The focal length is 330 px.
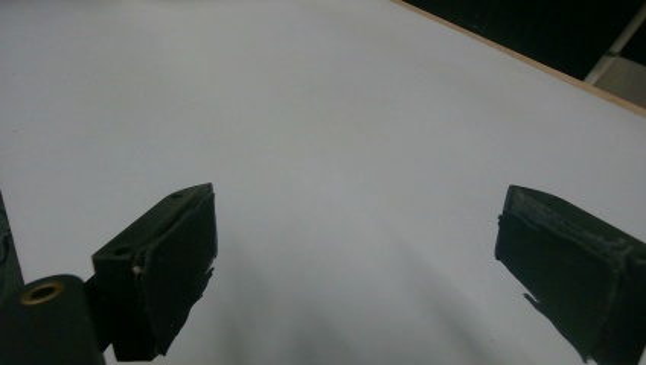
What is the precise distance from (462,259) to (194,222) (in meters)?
0.144

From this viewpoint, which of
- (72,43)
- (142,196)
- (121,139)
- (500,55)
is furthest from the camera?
(500,55)

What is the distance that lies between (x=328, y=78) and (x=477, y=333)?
0.750 feet

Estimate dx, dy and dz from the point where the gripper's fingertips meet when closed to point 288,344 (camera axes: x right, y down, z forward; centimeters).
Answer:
(-2.2, 5.8, 1.8)

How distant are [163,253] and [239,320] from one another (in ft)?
0.265

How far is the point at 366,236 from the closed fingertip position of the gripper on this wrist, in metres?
0.068

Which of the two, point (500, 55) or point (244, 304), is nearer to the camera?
point (244, 304)

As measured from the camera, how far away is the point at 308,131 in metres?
0.234

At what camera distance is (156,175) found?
0.182 meters

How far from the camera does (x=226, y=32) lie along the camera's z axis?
0.334 metres

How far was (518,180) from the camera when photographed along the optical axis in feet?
0.754

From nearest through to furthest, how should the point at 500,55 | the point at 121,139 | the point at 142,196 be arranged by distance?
1. the point at 142,196
2. the point at 121,139
3. the point at 500,55

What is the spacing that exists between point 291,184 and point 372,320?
0.087 metres

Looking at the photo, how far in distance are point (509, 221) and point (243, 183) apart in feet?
0.455

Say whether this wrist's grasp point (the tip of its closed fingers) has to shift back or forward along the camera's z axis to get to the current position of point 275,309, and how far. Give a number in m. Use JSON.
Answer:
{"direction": "forward", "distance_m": 0.027}

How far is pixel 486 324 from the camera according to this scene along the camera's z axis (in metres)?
0.148

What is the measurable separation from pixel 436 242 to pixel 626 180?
0.616ft

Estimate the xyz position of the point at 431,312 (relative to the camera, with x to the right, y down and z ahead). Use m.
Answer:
(0.049, 0.059, 0.149)

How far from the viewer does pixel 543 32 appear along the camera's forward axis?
1.368m

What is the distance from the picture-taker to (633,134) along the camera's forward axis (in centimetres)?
30.8

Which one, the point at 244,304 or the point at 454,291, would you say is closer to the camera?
the point at 244,304

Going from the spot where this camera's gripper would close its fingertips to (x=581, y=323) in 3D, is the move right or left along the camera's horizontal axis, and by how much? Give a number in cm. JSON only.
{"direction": "right", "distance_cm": 4.4}

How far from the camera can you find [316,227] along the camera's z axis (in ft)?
0.569

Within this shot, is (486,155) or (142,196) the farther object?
(486,155)

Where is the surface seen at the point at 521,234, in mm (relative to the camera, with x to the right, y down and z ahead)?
(50, 13, 83)

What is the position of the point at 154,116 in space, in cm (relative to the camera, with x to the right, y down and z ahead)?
(-11.2, -4.4, 22.0)

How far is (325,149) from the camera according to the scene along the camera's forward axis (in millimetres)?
221
